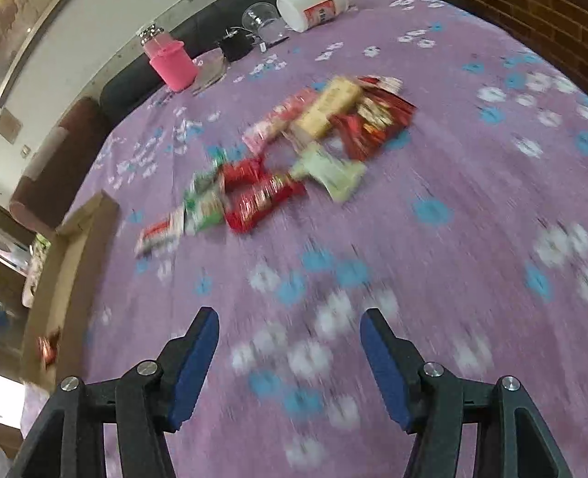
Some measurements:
Input: How far into the scene is the surface at (301, 8), counting from the camera?
Output: Approximately 360 millimeters.
Input: Check the photo: how much farther is the surface at (202, 96) than the surface at (145, 313)?
Output: Approximately 209 millimeters.
Input: Which is closer to the camera if you compare the surface at (480, 360) and the surface at (93, 109)?
Output: The surface at (480, 360).
Input: What's the spatial distance between the surface at (93, 109) and the surface at (202, 96)?
Output: Approximately 1654 millimeters.
Input: What's the distance from my viewpoint to the surface at (484, 224)?
Output: Approximately 144 millimeters.
Input: How distant is the surface at (301, 8) from the surface at (167, 114)?
Output: Approximately 326 millimeters.
